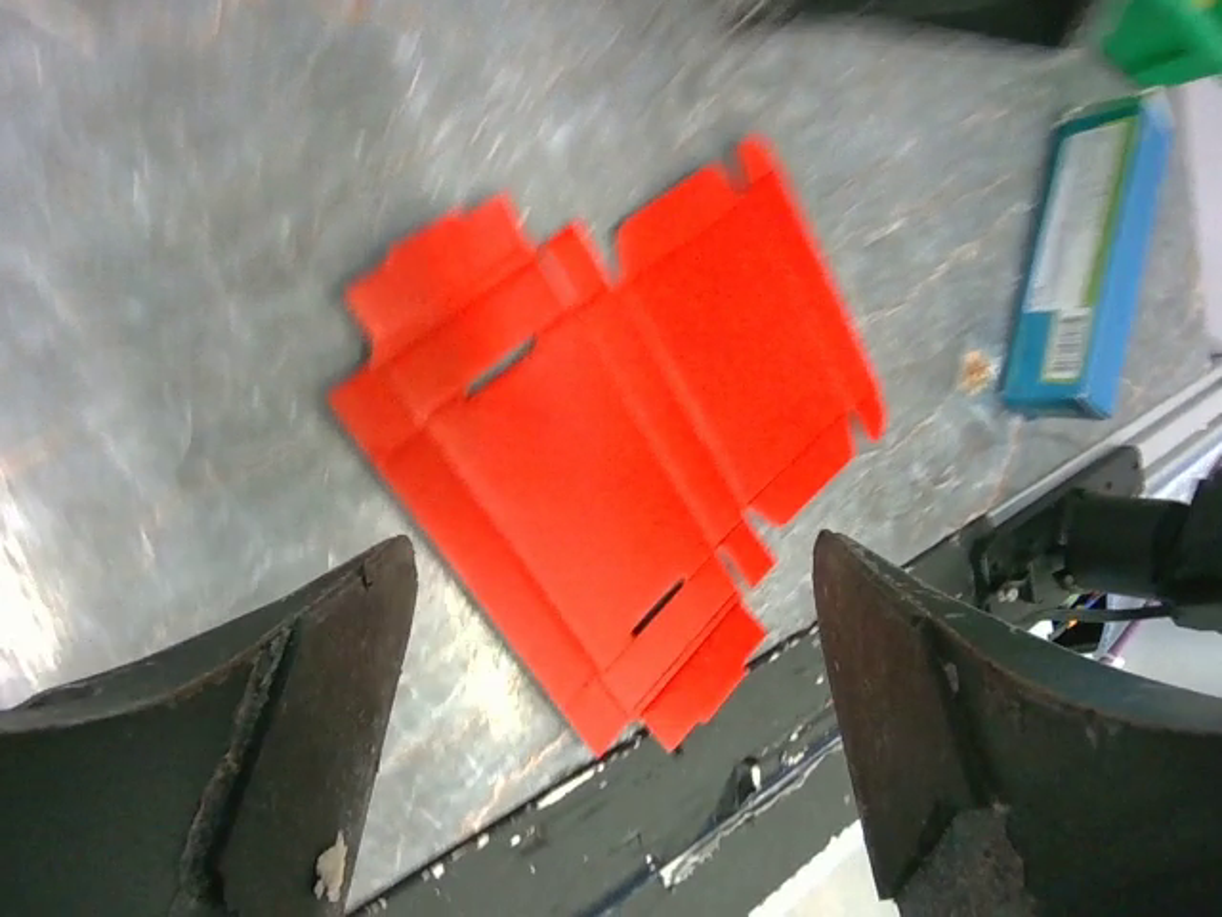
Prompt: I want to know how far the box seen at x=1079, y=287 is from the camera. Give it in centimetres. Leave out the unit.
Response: 43.4

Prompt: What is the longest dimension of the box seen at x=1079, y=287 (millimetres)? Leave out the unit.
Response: 198

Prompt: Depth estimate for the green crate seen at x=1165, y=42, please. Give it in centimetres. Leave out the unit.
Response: 46.6

